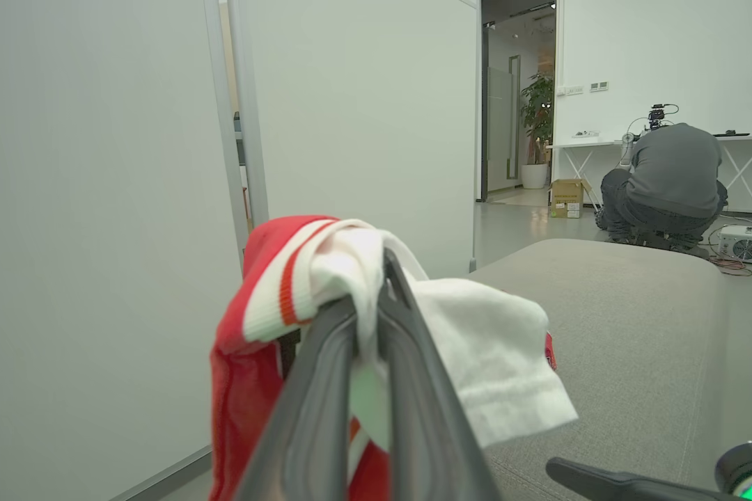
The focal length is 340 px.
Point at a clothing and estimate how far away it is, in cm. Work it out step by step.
Pixel: (677, 154)
Edge pixels: (669, 213), (684, 123)
Size in the image = √((684 - 669)² + (213 - 123)²) = 91 px
Real size ≈ 49.7 cm
Depth = focal length × real size / size in the image = 340 × 49.7 / 91 = 185.7 cm
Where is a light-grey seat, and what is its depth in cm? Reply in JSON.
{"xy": [631, 298], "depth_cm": 71.0}
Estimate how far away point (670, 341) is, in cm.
55.9
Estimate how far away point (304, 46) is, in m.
0.799
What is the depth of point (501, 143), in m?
4.557
